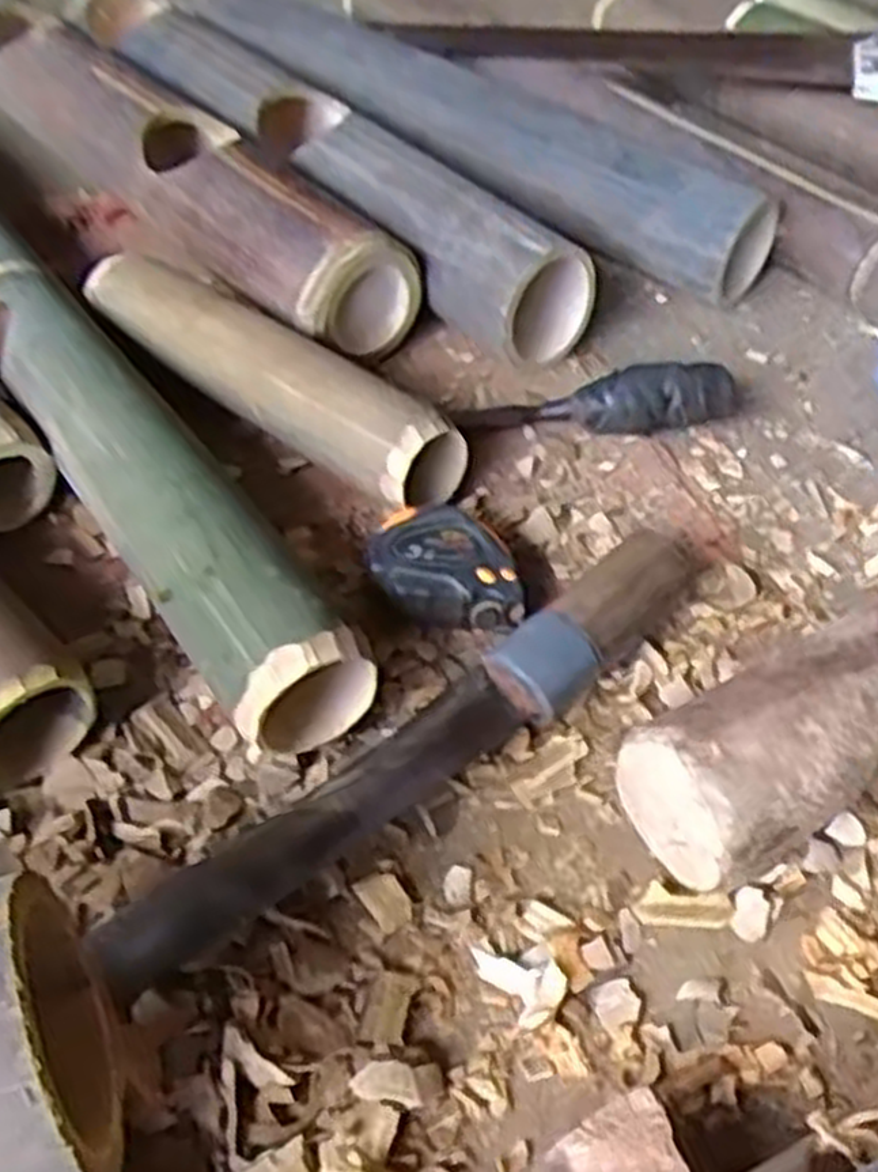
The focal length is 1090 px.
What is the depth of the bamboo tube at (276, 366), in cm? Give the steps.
Edge pixels: (99, 262), (457, 487)
Physical size ≈ 23.1 cm
Size in pixels = √((457 - 99)² + (487 - 262)²) = 423 px
Depth = focal length × physical size / size in pixels = 1090 × 23.1 / 423 = 59.5 cm
